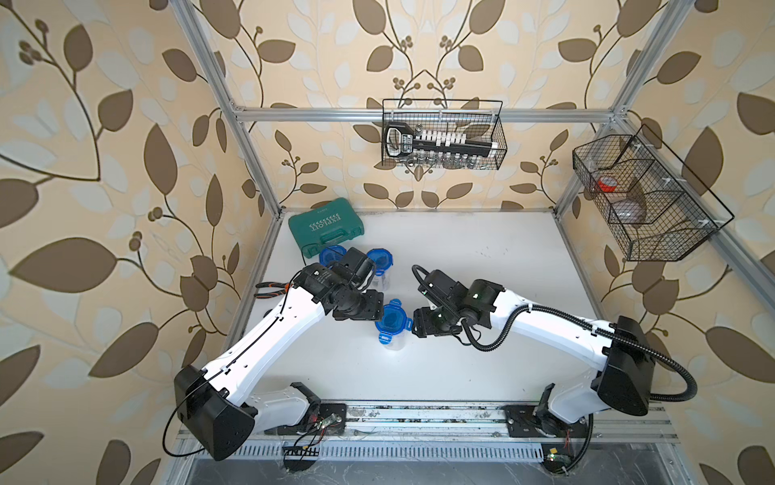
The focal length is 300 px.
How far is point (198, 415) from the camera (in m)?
0.43
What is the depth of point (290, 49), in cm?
81.9
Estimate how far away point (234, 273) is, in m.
0.99
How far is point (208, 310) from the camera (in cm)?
85.6
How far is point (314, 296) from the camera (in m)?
0.49
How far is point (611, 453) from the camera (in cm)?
71.2
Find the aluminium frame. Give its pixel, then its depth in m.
(241, 119), 0.952 m
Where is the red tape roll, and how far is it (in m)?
(607, 184), 0.827 m
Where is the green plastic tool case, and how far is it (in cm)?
(336, 222), 113.2 cm
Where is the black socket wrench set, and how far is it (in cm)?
(421, 146), 87.3 cm
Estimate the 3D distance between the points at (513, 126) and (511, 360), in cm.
73.3
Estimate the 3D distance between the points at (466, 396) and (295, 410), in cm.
44.3
